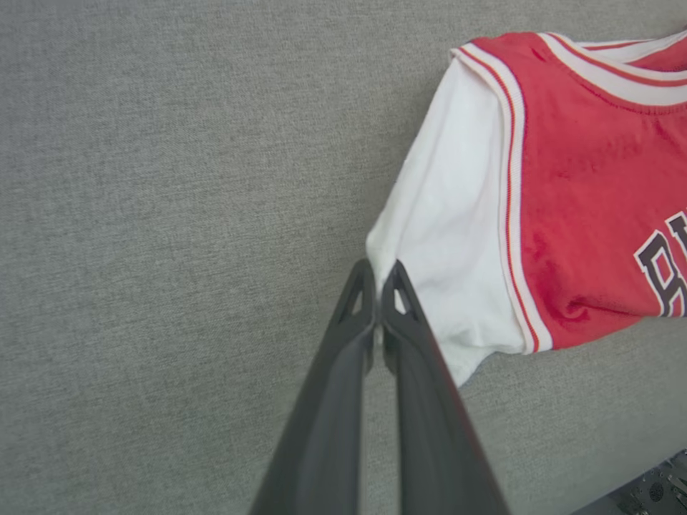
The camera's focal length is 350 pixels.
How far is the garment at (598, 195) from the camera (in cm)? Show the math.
True size ≈ 17.0 cm
Edges: (557, 34), (632, 323)
Size in the image = √((632 - 557)² + (323 - 34)²) = 299 px
Depth = focal length · true size / size in the image = 350 · 17.0 / 299 = 19.9 cm
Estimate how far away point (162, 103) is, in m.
0.16
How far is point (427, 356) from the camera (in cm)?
7.0
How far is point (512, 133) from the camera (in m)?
0.16
